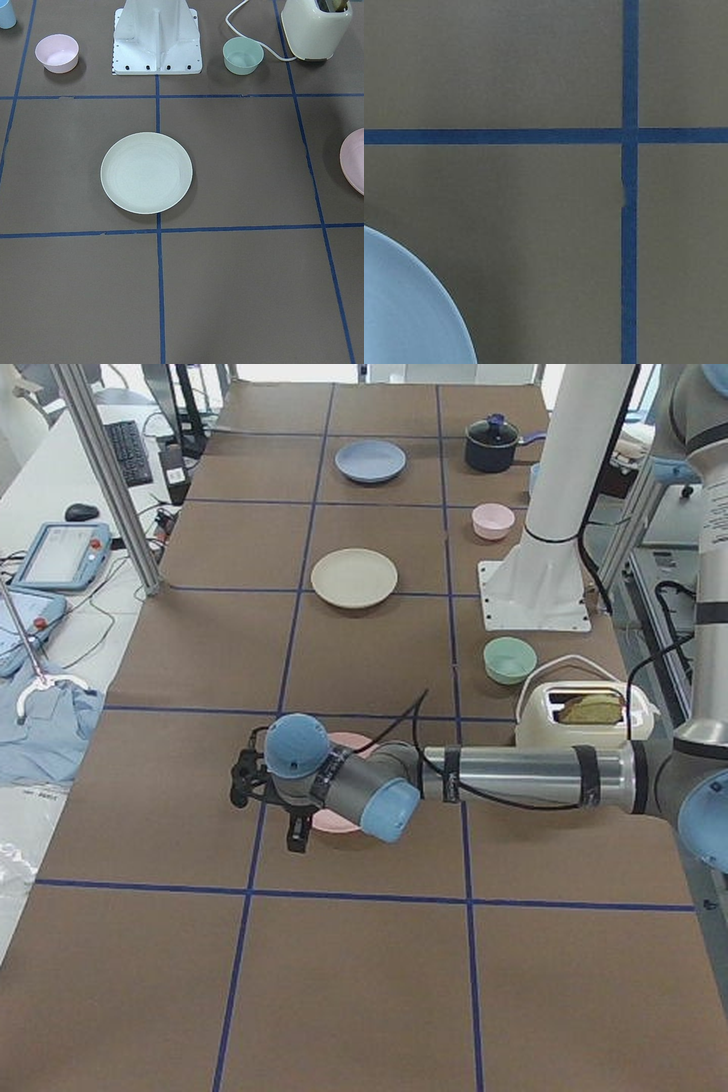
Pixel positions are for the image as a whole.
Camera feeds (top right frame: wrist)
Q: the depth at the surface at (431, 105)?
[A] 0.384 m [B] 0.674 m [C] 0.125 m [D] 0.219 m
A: A
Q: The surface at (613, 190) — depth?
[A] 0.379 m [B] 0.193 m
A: A
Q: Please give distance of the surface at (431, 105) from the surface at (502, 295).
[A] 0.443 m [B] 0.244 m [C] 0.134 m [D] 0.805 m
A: C
